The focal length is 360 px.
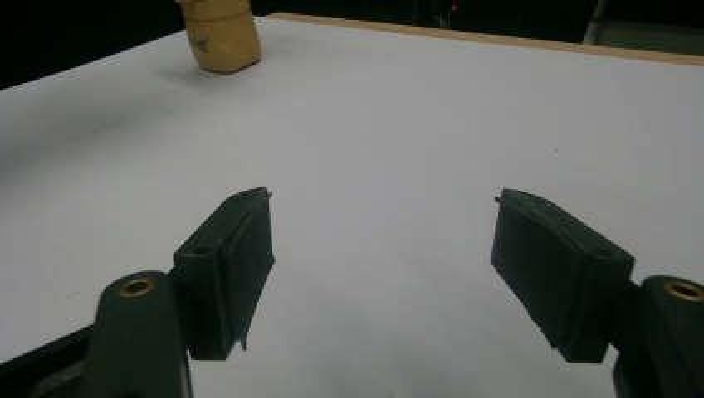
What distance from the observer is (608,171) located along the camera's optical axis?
221mm

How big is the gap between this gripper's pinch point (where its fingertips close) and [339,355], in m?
0.070

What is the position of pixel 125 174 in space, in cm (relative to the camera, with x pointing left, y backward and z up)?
(17.0, -27.0, 1.9)

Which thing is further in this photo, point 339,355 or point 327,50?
point 327,50

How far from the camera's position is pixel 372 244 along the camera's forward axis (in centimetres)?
19.5

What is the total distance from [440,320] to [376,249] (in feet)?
0.166

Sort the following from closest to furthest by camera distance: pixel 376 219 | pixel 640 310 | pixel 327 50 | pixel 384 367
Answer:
pixel 640 310 → pixel 384 367 → pixel 376 219 → pixel 327 50

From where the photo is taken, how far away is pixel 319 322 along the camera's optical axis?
16.3 cm

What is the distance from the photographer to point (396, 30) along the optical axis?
54.2 centimetres

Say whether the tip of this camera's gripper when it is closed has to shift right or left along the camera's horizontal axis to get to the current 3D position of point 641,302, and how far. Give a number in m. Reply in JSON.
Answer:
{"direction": "right", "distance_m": 0.045}

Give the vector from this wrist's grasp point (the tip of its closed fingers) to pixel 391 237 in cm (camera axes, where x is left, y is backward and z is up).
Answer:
(-1.3, -8.6, -1.3)

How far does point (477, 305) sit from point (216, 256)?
130 millimetres

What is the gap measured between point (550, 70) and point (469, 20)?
1.611 meters

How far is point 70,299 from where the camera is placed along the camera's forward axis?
0.184 metres

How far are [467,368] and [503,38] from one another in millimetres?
460

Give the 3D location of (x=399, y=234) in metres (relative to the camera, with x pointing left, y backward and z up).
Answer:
(-0.027, -0.199, -0.019)

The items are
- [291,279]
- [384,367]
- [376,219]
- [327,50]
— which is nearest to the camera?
[384,367]

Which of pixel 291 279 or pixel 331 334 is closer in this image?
pixel 331 334

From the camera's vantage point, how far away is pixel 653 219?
0.189 meters

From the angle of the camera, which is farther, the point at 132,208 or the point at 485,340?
the point at 132,208

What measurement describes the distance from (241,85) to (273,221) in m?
0.221

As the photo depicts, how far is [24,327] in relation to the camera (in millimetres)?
174

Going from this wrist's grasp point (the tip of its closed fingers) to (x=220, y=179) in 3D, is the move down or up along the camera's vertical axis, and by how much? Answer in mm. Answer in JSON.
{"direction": "up", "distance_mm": 23}

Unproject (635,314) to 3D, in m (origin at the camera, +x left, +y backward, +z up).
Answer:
(-0.054, -0.068, -0.022)

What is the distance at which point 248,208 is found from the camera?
87 millimetres

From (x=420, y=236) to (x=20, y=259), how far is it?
23.2 centimetres

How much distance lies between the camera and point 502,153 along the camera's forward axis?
0.811 feet
